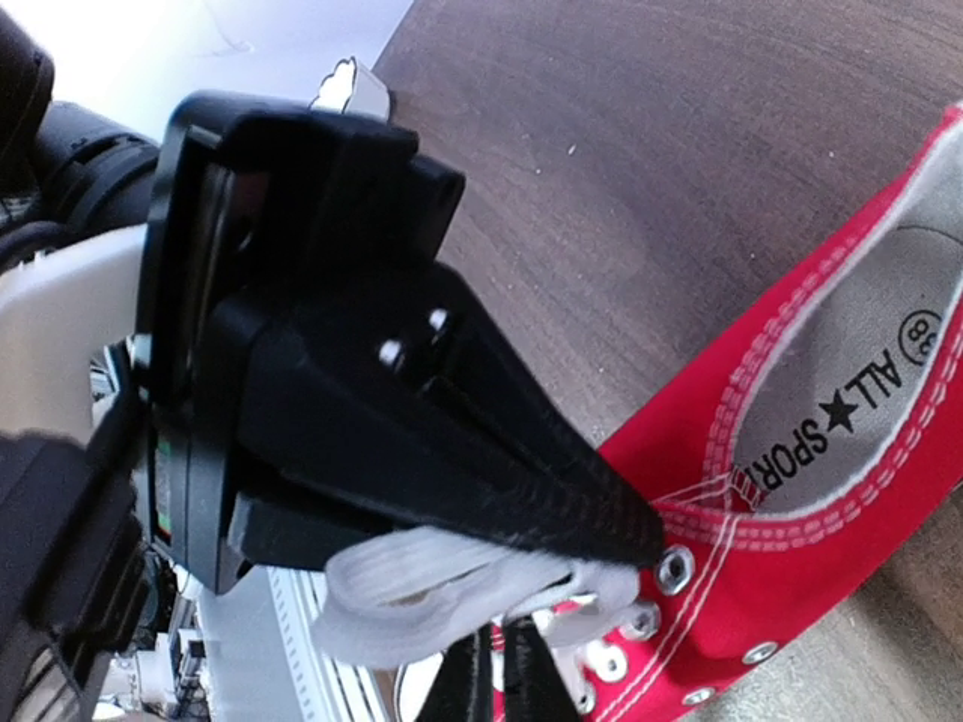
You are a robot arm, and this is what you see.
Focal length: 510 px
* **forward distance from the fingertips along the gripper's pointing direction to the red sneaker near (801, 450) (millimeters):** 27
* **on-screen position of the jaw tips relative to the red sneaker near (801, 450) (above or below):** below
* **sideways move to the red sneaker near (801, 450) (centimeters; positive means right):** 7.4
